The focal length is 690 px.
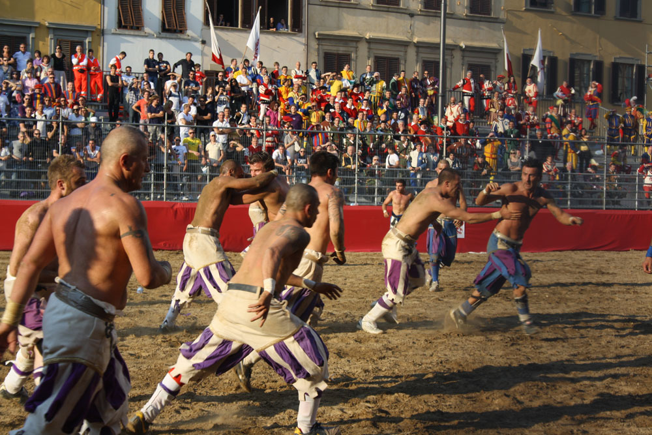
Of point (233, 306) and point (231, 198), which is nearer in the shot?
point (233, 306)

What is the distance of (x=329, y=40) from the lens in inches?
1121

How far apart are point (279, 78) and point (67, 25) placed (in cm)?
888

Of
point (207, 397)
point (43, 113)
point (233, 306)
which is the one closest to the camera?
point (233, 306)

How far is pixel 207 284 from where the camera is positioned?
7.00m

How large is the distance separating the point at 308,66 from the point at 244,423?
959 inches

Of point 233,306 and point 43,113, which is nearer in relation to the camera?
point 233,306

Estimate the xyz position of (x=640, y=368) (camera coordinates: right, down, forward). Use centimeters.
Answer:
(299, 143, 659)

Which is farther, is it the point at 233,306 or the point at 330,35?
the point at 330,35

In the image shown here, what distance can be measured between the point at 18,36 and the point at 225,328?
23.5 meters

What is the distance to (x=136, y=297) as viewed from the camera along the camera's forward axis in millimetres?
9805

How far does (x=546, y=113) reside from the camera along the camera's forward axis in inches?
948

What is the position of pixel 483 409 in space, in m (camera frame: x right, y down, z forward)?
(1.21, 1.48, 5.34)

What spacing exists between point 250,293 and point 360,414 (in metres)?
1.45

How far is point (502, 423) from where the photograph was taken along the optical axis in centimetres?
504

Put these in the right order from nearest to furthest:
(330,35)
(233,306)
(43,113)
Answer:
(233,306)
(43,113)
(330,35)

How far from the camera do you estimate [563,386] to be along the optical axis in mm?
5961

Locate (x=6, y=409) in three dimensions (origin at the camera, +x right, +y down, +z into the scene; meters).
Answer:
(-2.37, 1.42, 5.13)

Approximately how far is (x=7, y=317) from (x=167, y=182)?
1192 centimetres

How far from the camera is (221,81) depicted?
63.9 ft

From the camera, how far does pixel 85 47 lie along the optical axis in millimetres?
24828

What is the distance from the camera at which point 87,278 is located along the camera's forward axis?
3.39m

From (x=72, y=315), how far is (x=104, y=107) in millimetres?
17523
